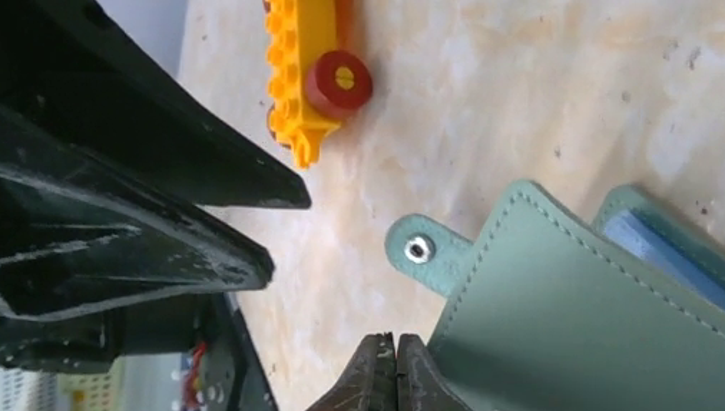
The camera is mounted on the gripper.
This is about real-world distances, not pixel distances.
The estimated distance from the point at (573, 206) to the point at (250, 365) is 11 inches.
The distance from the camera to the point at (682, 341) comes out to 4 inches.
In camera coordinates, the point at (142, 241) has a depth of 7 inches.
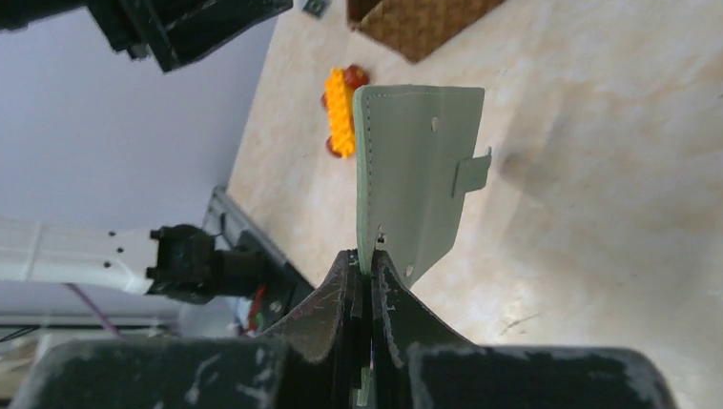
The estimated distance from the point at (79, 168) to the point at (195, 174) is 7 inches.
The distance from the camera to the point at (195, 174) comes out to 32 inches.
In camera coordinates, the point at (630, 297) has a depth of 9 inches.
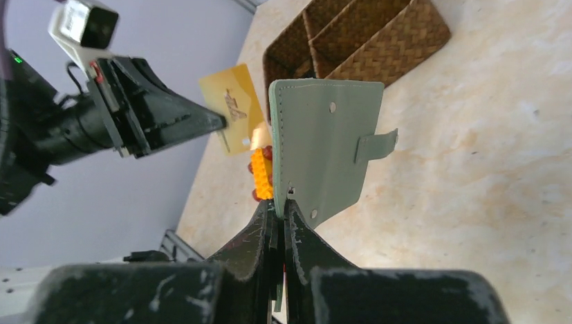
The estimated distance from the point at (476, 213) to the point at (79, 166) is 32 inches.
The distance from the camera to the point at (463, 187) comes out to 12 inches.
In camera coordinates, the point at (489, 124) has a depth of 12 inches.
